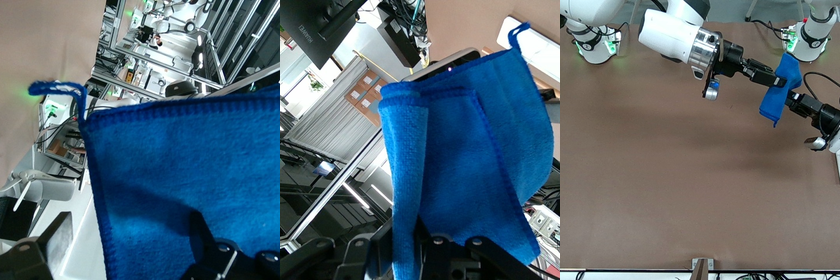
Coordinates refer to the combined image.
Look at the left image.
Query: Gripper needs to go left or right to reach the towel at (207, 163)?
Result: Right
